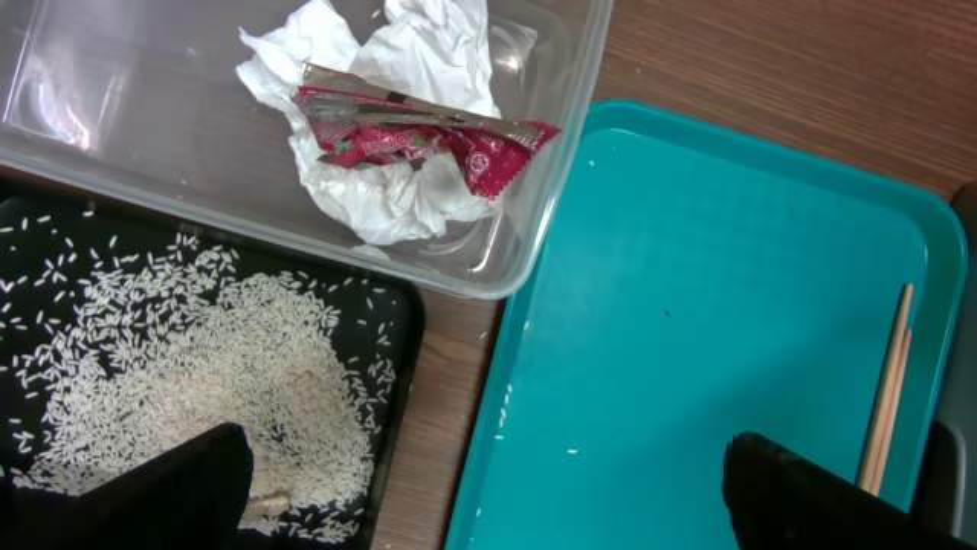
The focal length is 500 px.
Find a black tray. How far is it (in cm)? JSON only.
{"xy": [144, 228], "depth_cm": 29.4}
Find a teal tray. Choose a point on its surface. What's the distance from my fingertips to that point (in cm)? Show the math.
Where the fingertips would meet: pixel (485, 452), depth ≈ 9.5 cm
Teal tray: pixel (699, 312), depth ≈ 33.3 cm
Ahead = object depth − fingertip depth = 33.3 − 9.5 = 23.8 cm
Right of the fingertips ≈ 14.2 cm
Down from the fingertips ≈ -1.0 cm
Distance = √(ahead² + right² + down²) = √(23.8² + 14.2² + (-1.0)²) = 27.7 cm
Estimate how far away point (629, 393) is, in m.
0.328
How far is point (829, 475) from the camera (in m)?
0.074
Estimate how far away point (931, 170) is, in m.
0.355
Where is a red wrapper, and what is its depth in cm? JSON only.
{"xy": [374, 130], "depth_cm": 25.7}
